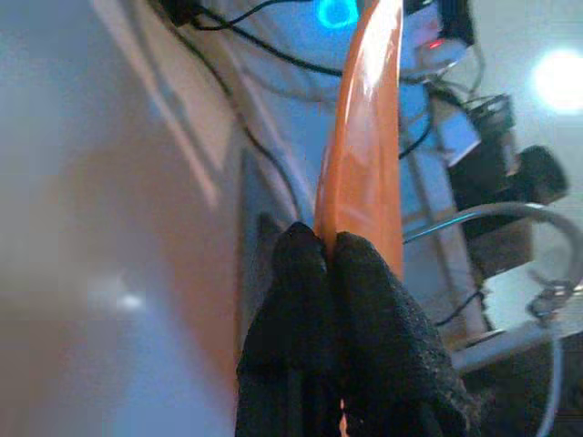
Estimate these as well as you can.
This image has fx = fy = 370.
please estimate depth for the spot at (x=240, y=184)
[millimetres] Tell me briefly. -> In camera coordinates, the spot at (x=240, y=184) has a depth of 367 millimetres.
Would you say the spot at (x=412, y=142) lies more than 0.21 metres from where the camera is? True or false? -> true
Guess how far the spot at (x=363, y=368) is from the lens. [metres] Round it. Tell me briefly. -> The distance from the camera to the spot at (x=363, y=368) is 0.06 metres.
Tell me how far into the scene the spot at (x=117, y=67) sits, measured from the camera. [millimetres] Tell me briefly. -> Measured from the camera, the spot at (x=117, y=67) is 224 millimetres away.
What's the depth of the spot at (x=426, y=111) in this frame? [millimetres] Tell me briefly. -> The spot at (x=426, y=111) lies at roughly 497 millimetres from the camera.
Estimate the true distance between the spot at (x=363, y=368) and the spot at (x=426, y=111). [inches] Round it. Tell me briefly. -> The estimated distance from the spot at (x=426, y=111) to the spot at (x=363, y=368) is 20 inches.
